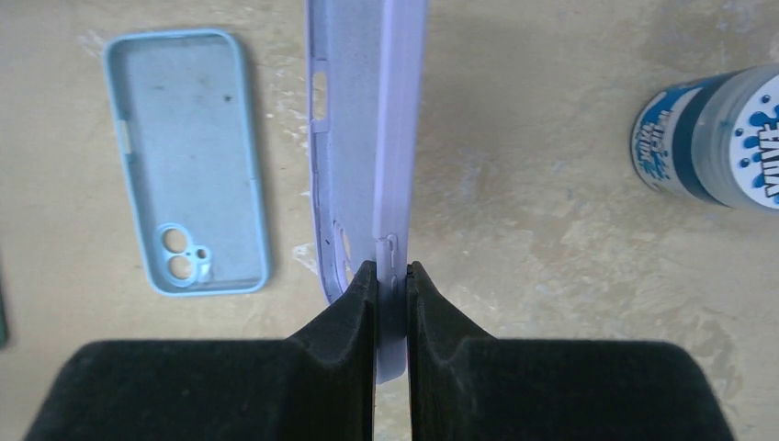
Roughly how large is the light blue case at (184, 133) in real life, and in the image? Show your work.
Real size ≈ 15.3 cm
Edge pixels: (170, 30), (208, 294)
Apparent size = sqrt((208 - 170)^2 + (294 - 30)^2) = 267 px
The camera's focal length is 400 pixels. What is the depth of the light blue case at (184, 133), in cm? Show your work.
Depth = focal length * real size / apparent size = 400 * 15.3 / 267 = 22.9 cm
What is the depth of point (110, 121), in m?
0.234
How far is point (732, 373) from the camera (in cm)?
25.9
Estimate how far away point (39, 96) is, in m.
0.231
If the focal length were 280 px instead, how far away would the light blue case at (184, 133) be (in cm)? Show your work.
Depth = focal length * real size / apparent size = 280 * 15.3 / 267 = 16.0 cm
